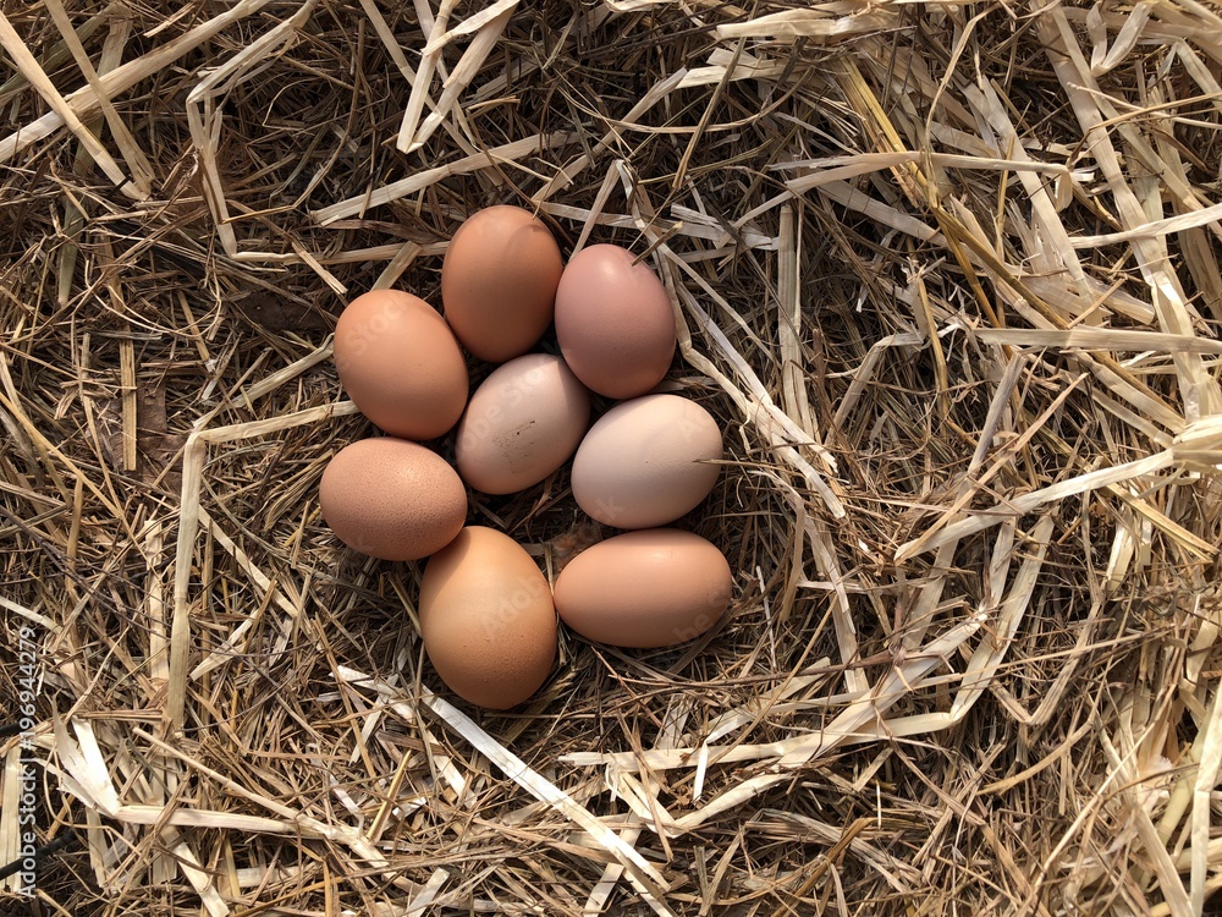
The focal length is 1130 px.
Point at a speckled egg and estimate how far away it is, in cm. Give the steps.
Location: (521, 424)
Edges: (469, 483), (570, 369)
Size in the image = √((570 - 469)² + (483 - 369)²) = 152 px
True size ≈ 5.0 cm
Depth = focal length × true size / size in the image = 1130 × 5.0 / 152 = 37.2 cm
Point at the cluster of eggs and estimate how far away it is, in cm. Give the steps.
Location: (528, 449)
Edges: (473, 214), (546, 676)
Size in the image = √((546 - 473)² + (676 - 214)²) = 468 px
True size ≈ 15.0 cm
Depth = focal length × true size / size in the image = 1130 × 15.0 / 468 = 36.2 cm
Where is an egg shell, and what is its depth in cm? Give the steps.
Location: (488, 619)
Edges: (468, 526), (507, 707)
Size in the image = √((507 - 468)² + (707 - 526)²) = 185 px
True size ≈ 5.9 cm
Depth = focal length × true size / size in the image = 1130 × 5.9 / 185 = 36.0 cm
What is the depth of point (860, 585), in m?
0.357
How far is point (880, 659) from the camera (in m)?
0.351
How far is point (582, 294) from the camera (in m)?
0.357
